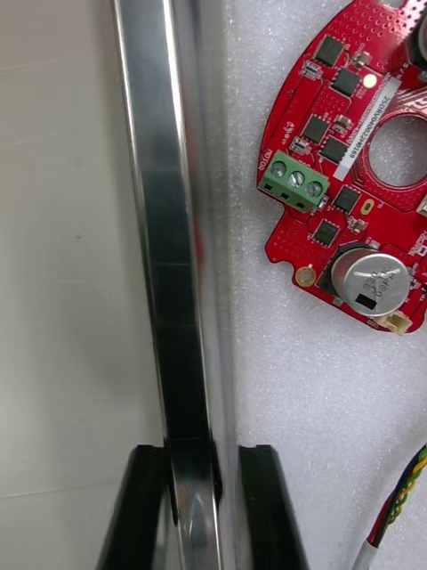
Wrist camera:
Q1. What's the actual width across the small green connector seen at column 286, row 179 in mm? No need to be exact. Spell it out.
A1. Fifteen millimetres.

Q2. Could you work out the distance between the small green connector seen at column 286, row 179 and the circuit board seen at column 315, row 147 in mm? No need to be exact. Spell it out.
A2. Seventeen millimetres.

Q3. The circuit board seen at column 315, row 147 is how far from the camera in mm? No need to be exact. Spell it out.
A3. Ninety-four millimetres.

